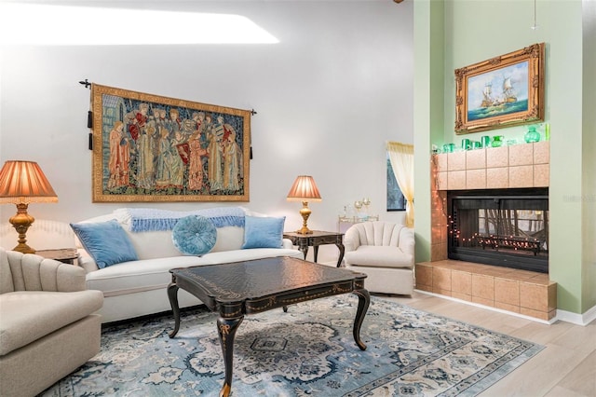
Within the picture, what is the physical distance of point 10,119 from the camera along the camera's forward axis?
3.03 metres

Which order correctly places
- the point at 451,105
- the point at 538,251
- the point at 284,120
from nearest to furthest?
the point at 538,251
the point at 451,105
the point at 284,120

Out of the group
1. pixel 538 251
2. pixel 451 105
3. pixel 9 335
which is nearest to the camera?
pixel 9 335

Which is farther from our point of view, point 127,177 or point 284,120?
point 284,120

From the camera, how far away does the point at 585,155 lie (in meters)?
2.87

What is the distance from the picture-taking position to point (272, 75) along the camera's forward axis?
460cm

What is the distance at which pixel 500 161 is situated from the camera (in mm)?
3393

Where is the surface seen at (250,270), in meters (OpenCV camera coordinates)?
(-0.35, 0.52, 2.52)

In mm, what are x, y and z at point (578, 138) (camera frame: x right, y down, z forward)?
(2281, -488, 2832)

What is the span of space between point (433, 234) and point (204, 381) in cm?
290

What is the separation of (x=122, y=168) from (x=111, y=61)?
1.08 metres

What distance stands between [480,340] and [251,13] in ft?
14.0

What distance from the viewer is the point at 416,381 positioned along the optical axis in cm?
192

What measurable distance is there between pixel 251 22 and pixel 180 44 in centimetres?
102

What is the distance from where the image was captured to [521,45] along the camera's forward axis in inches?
133

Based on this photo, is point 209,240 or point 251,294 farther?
point 209,240

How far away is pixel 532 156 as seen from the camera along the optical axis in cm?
316

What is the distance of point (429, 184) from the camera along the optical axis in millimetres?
3893

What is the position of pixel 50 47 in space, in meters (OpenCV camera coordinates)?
(-2.28, -1.40, 3.22)

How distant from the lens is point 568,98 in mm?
2908

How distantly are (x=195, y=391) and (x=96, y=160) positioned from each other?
254cm

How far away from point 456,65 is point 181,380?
402cm

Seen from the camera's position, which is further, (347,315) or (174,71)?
(174,71)
